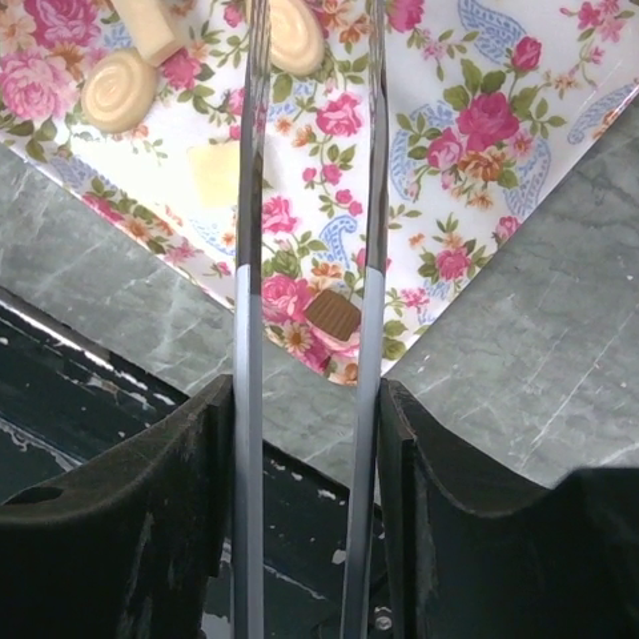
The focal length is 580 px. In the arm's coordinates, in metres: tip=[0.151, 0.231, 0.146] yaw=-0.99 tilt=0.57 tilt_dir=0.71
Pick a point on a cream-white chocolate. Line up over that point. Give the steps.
Cream-white chocolate: at (120, 87)
Spot straight below the gripper: (344, 270)
Gap right in the picture ≈ -0.094 m
Gap up in the picture ≈ 0.082 m
Picture right, in the arm's axes = (cos(yaw), sin(yaw)) = (cos(-0.99), sin(-0.99)) = (0.549, -0.836)
Picture up, in the arm's axes = (-sin(yaw), cos(yaw)) = (0.836, 0.549)
Move = gap right × picture right + gap up × picture up = -0.094 × (0.549, -0.836) + 0.082 × (0.836, 0.549) = (0.017, 0.124) m
Goal = tip + move = (0.151, 0.231) + (0.017, 0.124) = (0.168, 0.355) m
Length of the move = √(0.017² + 0.124²) = 0.125 m
Lined up before the move (within 0.02 m)? 0.125 ≥ 0.02, so no
